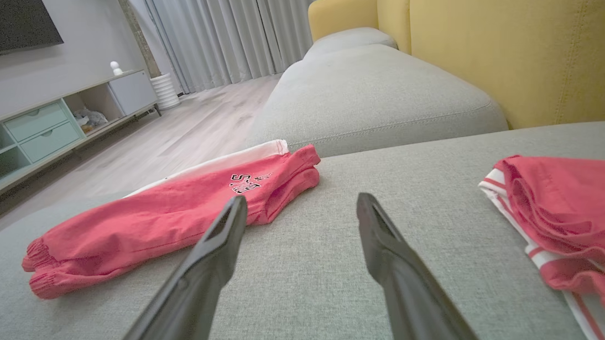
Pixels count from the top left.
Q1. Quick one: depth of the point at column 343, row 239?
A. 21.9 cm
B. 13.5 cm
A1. A.

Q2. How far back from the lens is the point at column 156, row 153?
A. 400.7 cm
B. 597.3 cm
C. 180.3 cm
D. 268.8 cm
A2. C.

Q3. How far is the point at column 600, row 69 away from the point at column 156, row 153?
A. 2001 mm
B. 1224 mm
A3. A.

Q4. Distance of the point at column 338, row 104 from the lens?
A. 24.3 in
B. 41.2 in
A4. A.

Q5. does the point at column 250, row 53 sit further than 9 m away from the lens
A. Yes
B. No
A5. B.

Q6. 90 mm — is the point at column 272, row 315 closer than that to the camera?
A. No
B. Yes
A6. A.

